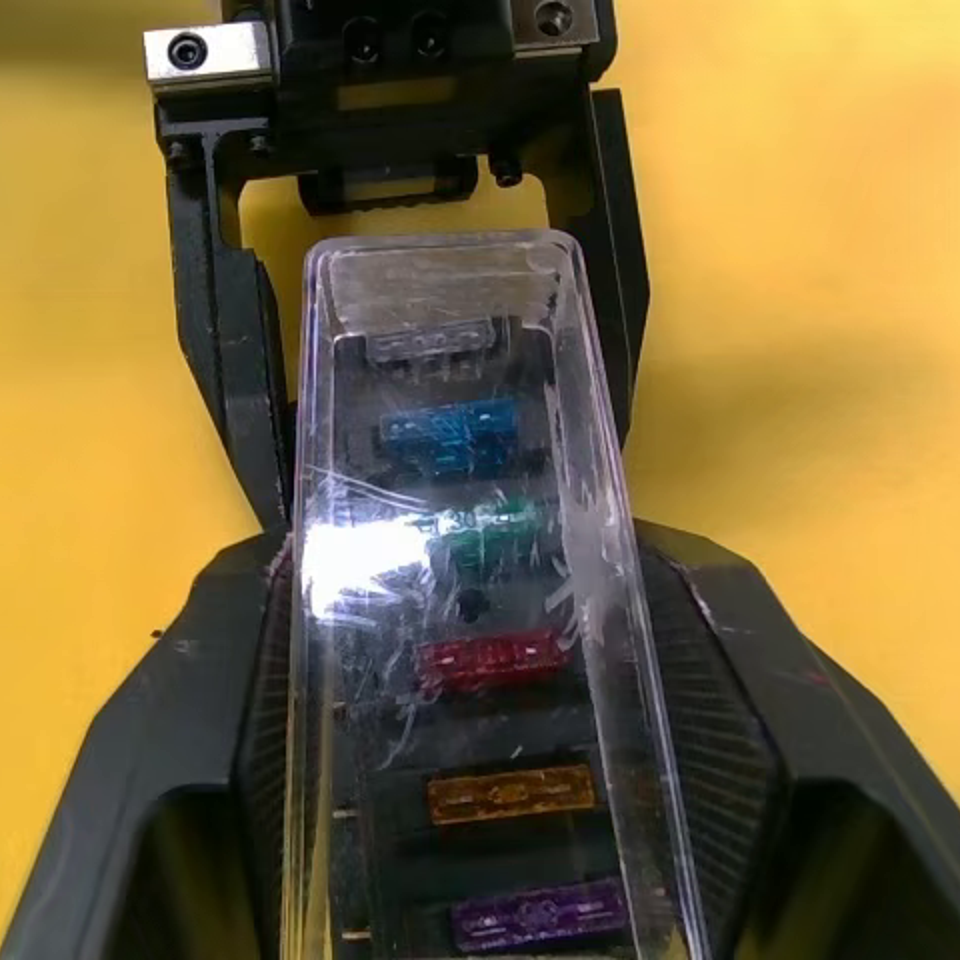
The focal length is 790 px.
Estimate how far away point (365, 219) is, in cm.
16.6
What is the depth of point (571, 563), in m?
0.09
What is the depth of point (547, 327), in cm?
10.5
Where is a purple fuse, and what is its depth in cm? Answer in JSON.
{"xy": [549, 915], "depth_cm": 7.4}
